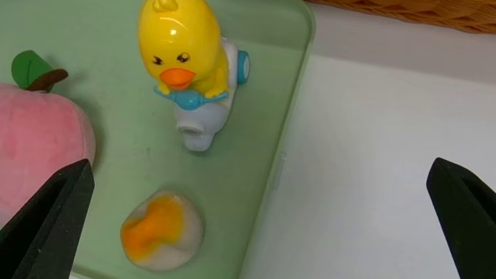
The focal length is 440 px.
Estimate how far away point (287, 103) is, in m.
0.352
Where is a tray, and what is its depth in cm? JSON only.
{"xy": [19, 5], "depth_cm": 43.8}
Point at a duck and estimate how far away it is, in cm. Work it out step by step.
Position in the image: (183, 55)
Endpoints: (140, 54), (220, 35)
Apparent size = √((220 − 140)² + (54 − 35)²) = 82 px
Real size ≈ 5.2 cm
Distance from the camera = focal length × real size ÷ apparent size = 440 × 5.2 ÷ 82 = 27.9 cm
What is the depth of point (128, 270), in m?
0.348
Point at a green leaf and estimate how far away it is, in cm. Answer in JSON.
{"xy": [31, 66], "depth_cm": 35.4}
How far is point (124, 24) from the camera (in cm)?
40.4
